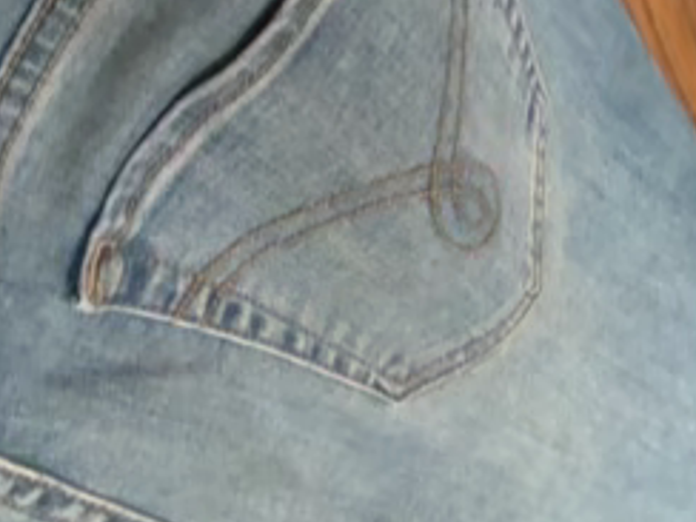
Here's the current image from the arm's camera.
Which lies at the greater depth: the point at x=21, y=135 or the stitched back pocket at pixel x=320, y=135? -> the stitched back pocket at pixel x=320, y=135
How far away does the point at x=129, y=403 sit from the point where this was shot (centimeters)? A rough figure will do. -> 24 centimeters
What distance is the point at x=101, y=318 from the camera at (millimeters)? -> 228 millimeters
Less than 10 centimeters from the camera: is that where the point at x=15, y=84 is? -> no
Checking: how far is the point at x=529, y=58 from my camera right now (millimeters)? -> 309 millimeters
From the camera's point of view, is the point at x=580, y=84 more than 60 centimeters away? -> no
